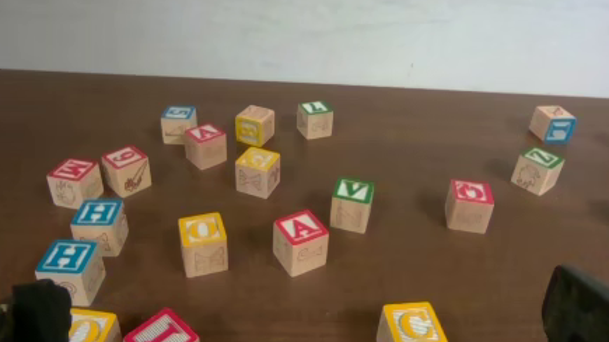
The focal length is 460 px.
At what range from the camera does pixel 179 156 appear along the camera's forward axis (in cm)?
45.4

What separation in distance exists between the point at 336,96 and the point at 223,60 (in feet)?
0.531

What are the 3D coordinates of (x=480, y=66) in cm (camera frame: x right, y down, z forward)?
(23.7, -14.1, 60.9)

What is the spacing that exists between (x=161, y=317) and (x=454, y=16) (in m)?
0.497

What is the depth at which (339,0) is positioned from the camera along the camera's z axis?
0.560 m

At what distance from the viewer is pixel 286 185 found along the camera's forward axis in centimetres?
42.3

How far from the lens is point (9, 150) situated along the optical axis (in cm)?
44.9

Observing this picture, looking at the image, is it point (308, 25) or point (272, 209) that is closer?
point (272, 209)

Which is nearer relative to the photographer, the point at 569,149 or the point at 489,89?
the point at 569,149

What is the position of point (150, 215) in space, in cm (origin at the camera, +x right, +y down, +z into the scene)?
(-12.8, 3.6, 37.8)

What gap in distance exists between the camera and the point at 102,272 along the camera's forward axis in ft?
1.024

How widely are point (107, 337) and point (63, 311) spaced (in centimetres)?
17.7

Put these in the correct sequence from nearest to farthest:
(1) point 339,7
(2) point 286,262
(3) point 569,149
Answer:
(2) point 286,262
(3) point 569,149
(1) point 339,7

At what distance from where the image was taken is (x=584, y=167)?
0.476 metres

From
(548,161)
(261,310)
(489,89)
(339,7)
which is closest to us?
(261,310)

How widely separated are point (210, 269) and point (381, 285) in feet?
0.400

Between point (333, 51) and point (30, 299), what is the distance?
55.6cm

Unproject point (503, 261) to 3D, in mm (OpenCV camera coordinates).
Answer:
(152, 69, 357)

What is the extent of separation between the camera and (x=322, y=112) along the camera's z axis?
487mm

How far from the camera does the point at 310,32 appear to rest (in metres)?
0.585

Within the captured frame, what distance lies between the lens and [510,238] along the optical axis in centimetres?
37.9

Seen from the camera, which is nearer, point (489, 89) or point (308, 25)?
point (308, 25)

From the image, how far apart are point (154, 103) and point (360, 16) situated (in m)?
0.281
